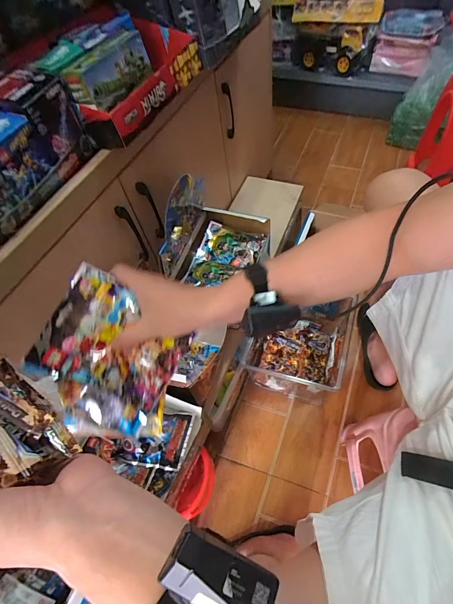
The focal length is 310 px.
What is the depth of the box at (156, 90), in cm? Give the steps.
Endpoints: (87, 133), (187, 33)
Real span ~ 22.7 cm
Span in the image = sqrt((187 - 87)**2 + (133 - 33)**2) = 141 px
Depth = focal length * real span / span in the image = 310 * 22.7 / 141 = 49.9 cm
